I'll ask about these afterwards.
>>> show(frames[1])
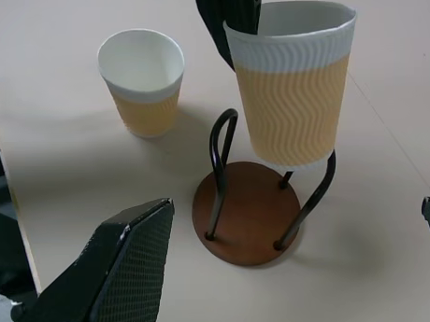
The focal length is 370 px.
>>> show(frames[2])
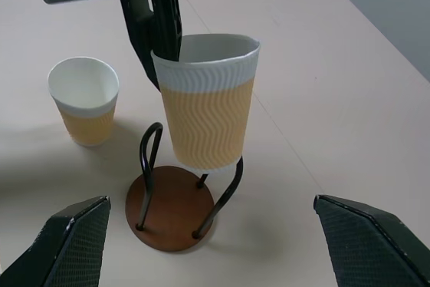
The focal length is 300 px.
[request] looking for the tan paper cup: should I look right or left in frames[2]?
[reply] Left
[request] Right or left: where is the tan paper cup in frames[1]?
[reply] Left
